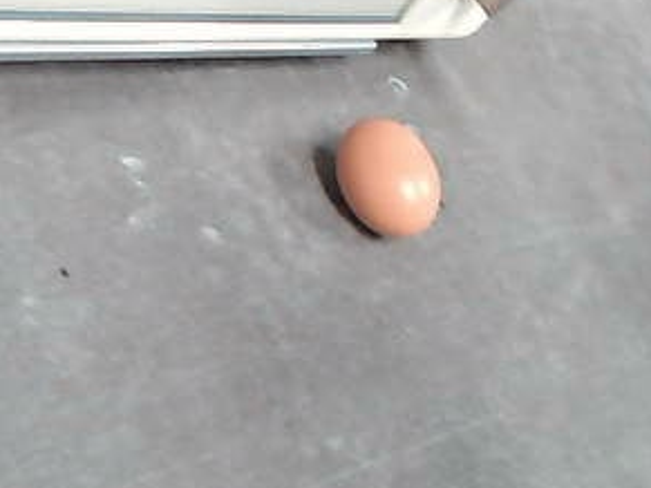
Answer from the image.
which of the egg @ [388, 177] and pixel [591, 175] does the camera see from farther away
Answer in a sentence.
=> Pixel [591, 175] is the farther one.
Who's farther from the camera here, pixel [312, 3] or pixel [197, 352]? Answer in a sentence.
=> I'd go with pixel [312, 3].
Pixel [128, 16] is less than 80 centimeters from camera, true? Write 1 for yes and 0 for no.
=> 1
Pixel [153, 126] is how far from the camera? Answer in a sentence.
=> The camera is 44.8 centimeters from pixel [153, 126].
